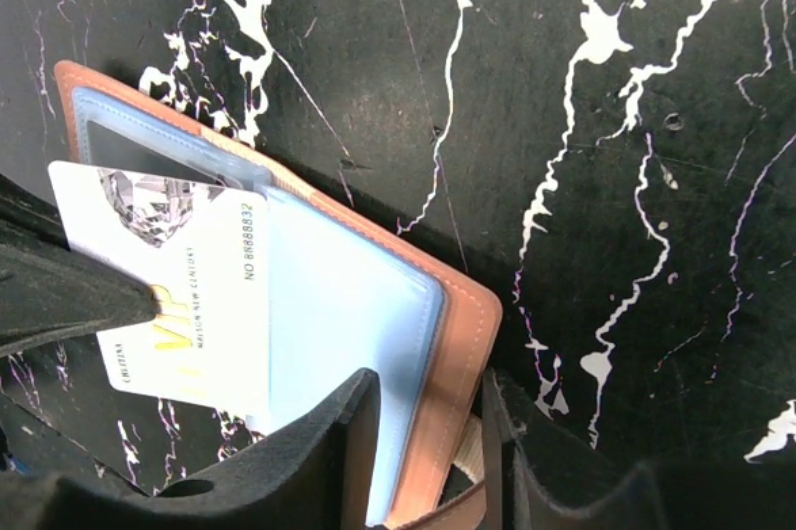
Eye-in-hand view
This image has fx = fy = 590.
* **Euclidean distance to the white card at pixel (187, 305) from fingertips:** 3 inches
